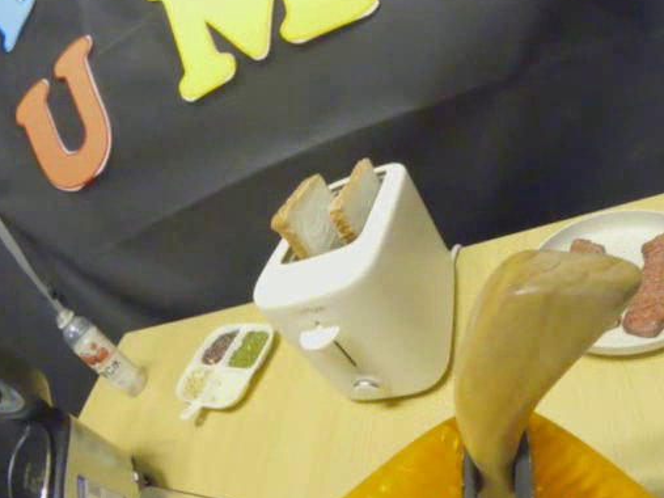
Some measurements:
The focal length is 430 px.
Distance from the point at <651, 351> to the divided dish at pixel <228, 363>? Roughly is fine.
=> About 52 centimeters.
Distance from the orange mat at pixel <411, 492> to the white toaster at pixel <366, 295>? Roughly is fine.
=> About 24 centimeters.
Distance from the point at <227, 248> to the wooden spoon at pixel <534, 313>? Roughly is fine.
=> About 75 centimeters.
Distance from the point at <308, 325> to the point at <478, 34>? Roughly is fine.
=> About 48 centimeters.
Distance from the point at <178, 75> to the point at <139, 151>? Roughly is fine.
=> About 18 centimeters.
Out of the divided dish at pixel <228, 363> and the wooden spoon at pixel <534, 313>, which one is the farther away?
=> It would be the divided dish.
